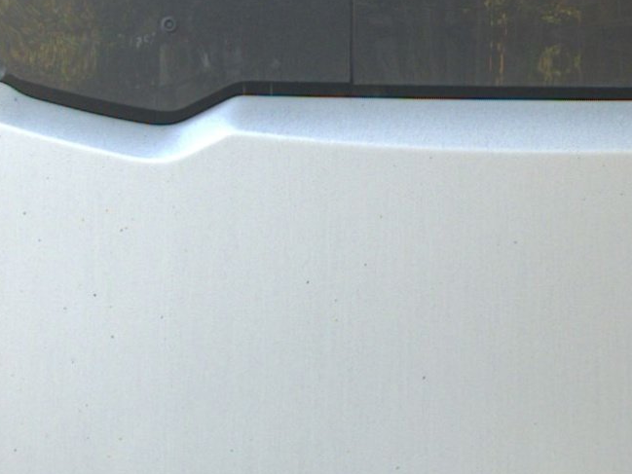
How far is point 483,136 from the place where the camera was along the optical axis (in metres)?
5.69

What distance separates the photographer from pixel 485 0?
5.72m

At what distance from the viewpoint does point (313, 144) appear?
5.73 meters

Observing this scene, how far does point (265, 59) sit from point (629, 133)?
25.0 inches

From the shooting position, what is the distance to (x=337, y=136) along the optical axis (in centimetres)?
571

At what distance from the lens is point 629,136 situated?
570cm

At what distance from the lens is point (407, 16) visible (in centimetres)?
571

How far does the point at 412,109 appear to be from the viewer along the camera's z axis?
18.7 feet

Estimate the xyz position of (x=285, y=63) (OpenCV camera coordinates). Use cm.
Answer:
(-5, -29, 570)

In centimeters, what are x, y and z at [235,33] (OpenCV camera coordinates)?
(-14, -34, 566)

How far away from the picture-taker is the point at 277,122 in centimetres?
616

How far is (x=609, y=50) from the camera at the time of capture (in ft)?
18.8

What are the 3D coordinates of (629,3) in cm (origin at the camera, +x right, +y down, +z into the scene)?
(54, -40, 571)
